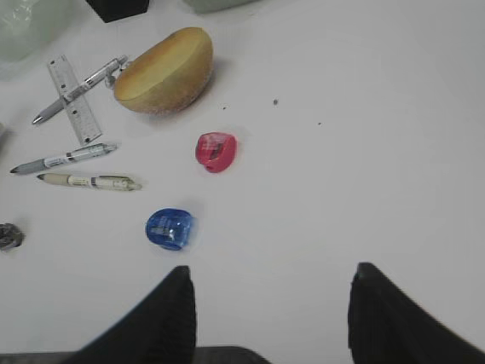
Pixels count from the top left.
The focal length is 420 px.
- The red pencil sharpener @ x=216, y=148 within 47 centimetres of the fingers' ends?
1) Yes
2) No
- 1
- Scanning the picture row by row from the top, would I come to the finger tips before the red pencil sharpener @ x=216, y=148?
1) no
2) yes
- 1
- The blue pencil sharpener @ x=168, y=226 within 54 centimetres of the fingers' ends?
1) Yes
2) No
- 1
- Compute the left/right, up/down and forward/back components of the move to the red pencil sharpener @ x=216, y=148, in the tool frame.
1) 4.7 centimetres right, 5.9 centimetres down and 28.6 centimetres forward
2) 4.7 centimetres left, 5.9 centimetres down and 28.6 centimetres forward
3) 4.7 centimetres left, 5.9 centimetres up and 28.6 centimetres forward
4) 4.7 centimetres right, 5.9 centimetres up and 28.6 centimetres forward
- 2
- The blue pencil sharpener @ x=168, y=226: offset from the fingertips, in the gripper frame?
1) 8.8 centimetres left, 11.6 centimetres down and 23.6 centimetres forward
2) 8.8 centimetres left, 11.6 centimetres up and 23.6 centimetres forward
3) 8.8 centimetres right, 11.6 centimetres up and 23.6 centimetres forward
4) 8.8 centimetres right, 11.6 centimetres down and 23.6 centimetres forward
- 1
